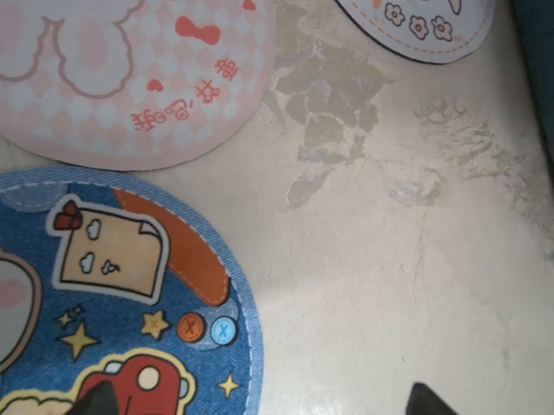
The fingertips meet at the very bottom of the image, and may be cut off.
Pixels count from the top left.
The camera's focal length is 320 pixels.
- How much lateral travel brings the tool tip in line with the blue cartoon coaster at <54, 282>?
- left: 9.6 cm
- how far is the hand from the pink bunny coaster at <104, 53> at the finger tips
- 16.5 cm
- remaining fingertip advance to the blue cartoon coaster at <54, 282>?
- 5.1 cm
